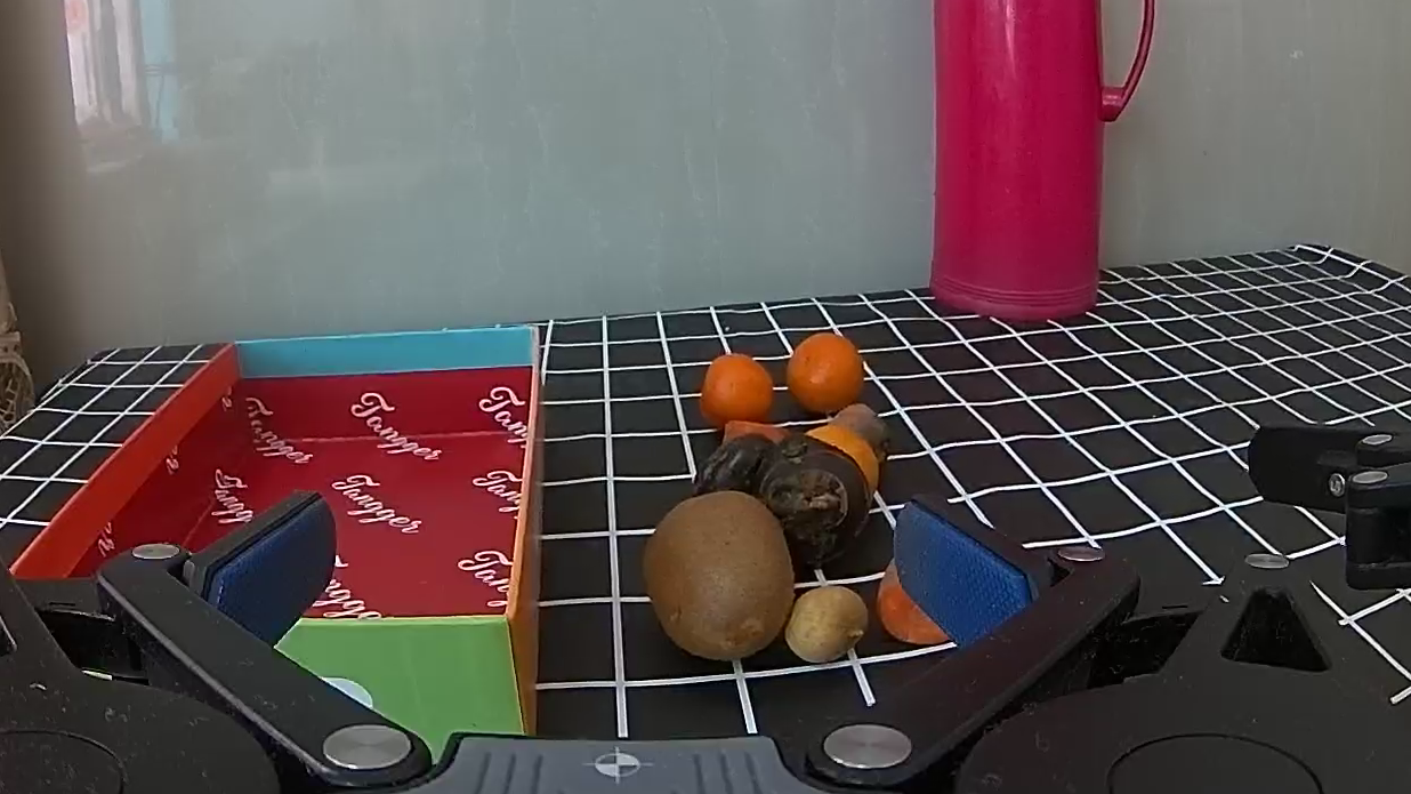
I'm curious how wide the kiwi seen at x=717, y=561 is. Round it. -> Edge to edge, the kiwi seen at x=717, y=561 spans 0.05 m.
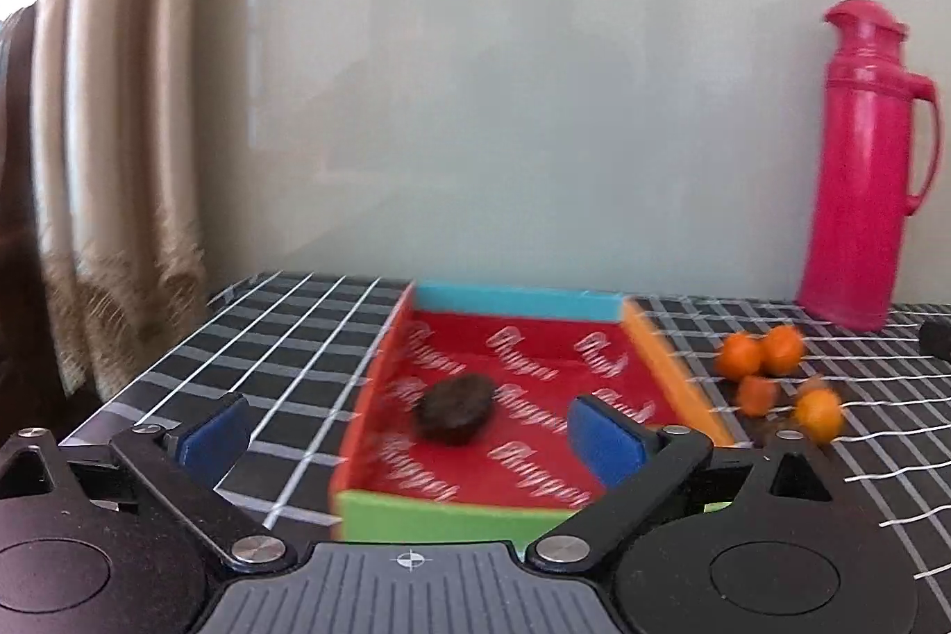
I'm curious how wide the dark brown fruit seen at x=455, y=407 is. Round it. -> Edge to edge, the dark brown fruit seen at x=455, y=407 spans 0.05 m.
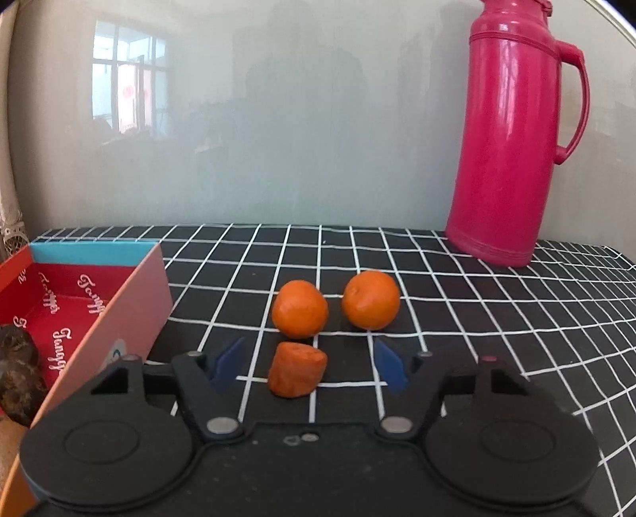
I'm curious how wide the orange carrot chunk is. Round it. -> Edge to edge, the orange carrot chunk spans 0.03 m.
